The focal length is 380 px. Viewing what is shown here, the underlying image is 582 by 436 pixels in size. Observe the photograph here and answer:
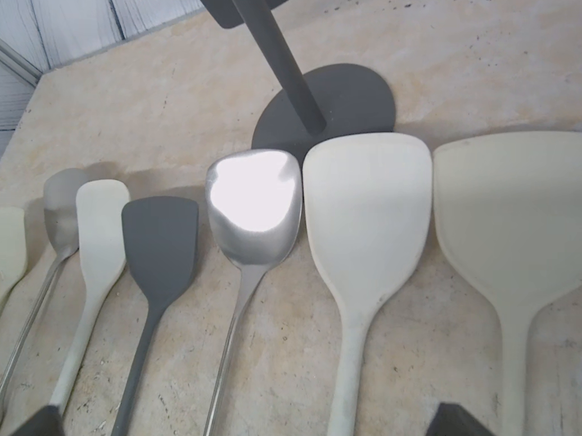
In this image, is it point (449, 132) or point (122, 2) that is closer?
point (449, 132)

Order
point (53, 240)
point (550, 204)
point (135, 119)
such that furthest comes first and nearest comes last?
point (135, 119) → point (53, 240) → point (550, 204)

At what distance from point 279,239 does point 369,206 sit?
0.256 feet

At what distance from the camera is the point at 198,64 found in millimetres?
477

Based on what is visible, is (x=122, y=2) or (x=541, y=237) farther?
(x=122, y=2)

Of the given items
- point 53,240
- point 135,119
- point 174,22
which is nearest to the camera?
point 53,240

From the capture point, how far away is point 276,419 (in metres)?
0.270

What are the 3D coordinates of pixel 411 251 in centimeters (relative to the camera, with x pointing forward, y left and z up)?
(25.5, -7.6, -2.0)

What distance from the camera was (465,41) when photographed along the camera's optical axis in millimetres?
324

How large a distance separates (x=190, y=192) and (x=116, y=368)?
0.171 meters

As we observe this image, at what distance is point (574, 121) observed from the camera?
0.266 metres

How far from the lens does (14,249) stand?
46.2 centimetres

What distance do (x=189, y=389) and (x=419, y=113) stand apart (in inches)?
10.99

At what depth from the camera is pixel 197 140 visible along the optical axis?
16.54 inches

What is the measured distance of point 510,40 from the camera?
12.12 inches

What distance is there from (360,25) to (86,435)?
445 mm

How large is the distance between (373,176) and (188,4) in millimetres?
469

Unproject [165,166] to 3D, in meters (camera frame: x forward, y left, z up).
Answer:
(0.425, 0.148, 0.056)

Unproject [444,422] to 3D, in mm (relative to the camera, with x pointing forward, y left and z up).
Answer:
(95, -35, -44)

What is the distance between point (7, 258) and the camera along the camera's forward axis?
0.470 meters

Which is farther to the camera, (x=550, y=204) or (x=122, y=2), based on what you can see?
(x=122, y=2)

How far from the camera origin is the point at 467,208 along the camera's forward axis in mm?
250

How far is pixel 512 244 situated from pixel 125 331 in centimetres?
32.6
